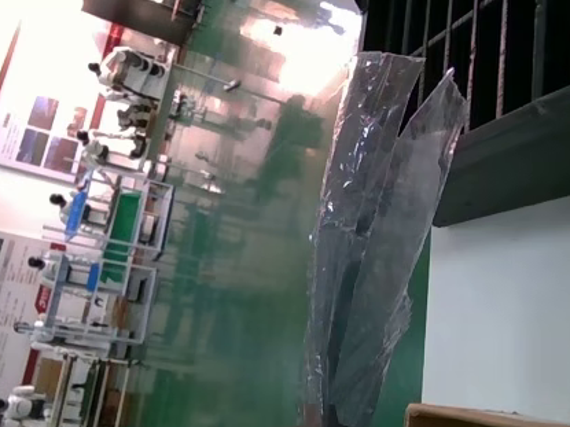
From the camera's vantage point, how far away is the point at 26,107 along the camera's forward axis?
6745 millimetres

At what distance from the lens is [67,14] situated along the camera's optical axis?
7.058 m

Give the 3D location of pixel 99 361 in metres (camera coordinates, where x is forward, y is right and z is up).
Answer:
(5.936, -2.040, -1.634)

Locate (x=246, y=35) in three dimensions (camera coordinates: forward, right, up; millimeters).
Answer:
(5231, -368, 1716)

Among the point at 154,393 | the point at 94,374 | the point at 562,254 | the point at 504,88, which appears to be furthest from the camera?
the point at 94,374

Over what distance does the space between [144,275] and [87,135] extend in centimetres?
178.7

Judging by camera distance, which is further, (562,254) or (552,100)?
(562,254)

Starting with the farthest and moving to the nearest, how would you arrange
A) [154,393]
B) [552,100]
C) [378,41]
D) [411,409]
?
[154,393], [378,41], [411,409], [552,100]

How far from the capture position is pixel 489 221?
0.601 metres

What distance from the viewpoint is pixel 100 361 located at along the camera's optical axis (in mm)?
5943

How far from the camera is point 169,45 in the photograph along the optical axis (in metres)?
7.154

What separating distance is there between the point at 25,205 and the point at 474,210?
6.899 meters

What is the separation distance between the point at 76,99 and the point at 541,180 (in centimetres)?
718.4

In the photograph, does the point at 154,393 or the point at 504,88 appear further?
the point at 154,393

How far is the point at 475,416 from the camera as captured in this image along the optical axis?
0.343 metres

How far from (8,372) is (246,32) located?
4667 mm

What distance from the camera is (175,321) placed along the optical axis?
209.09 inches

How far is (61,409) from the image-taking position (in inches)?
225.15

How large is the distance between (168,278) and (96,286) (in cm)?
81.2

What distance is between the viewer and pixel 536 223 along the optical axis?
539 mm

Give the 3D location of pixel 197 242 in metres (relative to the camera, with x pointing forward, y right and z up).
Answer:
(5.290, -0.855, -0.283)

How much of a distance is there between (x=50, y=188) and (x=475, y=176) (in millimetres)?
6956
